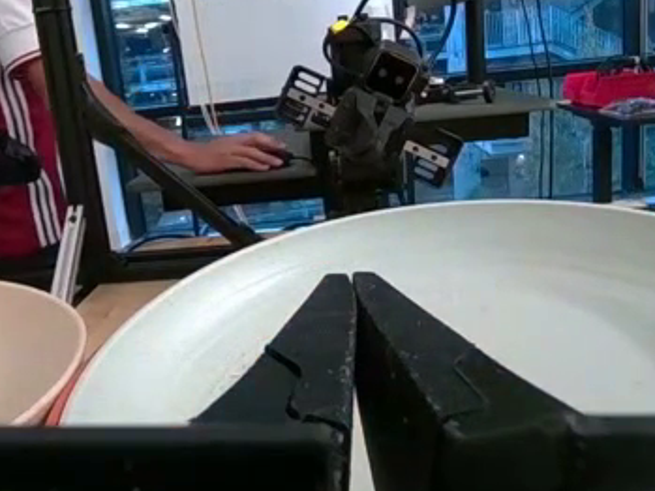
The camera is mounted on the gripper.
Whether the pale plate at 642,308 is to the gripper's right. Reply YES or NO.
YES.

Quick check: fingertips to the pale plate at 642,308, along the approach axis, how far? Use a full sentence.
In the gripper's forward direction, the gap from the tips to the pale plate at 642,308 measures 6.5 centimeters.

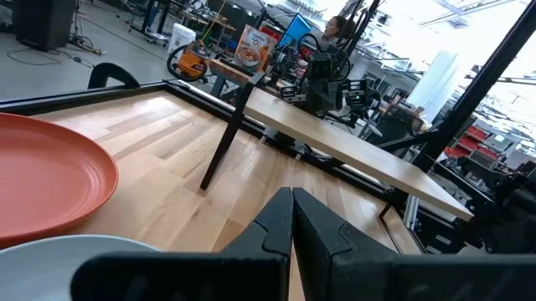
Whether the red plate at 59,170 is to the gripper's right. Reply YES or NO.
NO.

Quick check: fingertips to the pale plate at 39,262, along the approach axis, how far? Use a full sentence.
In the gripper's forward direction, the gap from the tips to the pale plate at 39,262 measures 6.6 centimeters.

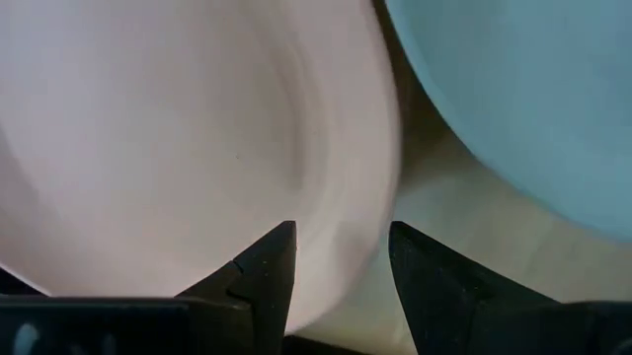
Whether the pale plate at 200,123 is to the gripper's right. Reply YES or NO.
NO.

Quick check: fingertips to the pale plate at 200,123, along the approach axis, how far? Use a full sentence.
In the gripper's forward direction, the gap from the tips to the pale plate at 200,123 measures 3.0 centimeters.

